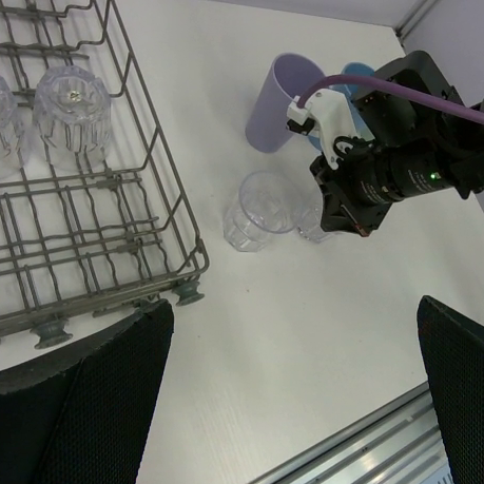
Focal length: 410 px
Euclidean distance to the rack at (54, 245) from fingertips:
0.389 meters
